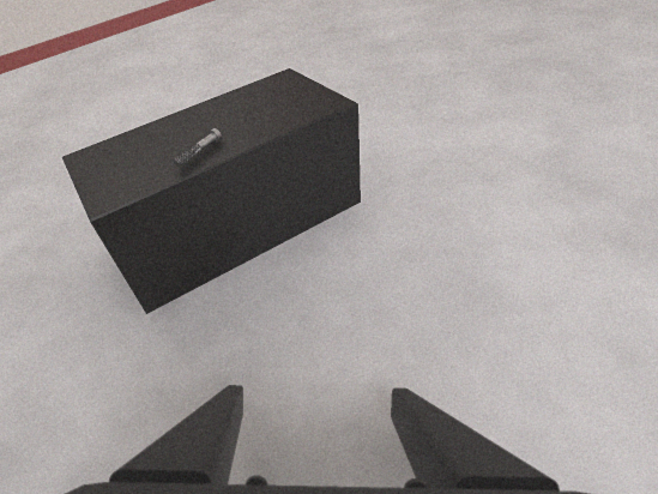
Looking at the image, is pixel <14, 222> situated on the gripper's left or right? left
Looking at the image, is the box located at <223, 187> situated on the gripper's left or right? left
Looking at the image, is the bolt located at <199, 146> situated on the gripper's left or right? left
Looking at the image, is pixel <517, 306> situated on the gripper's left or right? right
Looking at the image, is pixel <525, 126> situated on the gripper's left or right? right
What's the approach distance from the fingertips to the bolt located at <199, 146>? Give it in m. 0.050 m
